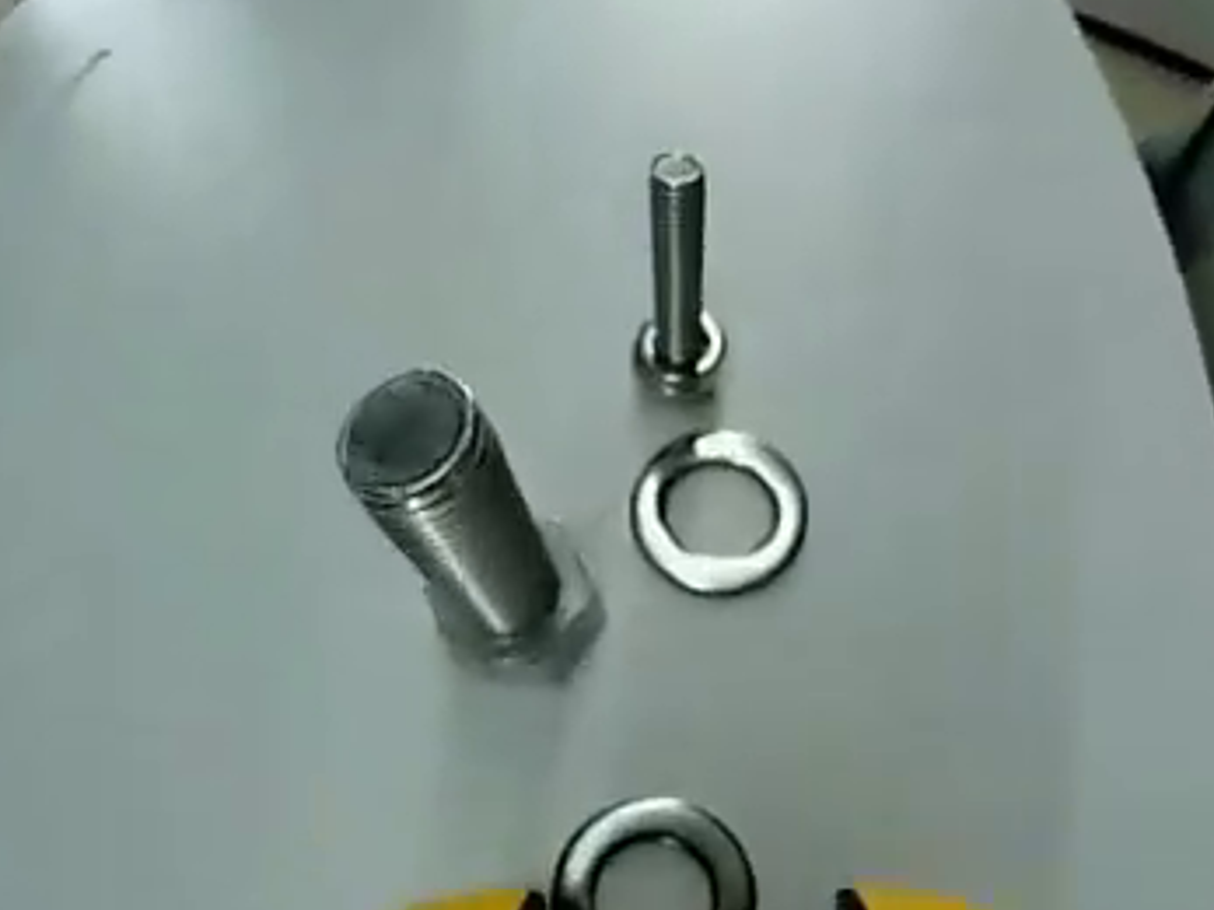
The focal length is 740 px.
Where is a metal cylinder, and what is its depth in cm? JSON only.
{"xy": [414, 449], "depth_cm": 8.5}
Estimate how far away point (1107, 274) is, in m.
0.184
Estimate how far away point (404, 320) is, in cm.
17.6
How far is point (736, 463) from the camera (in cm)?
15.7
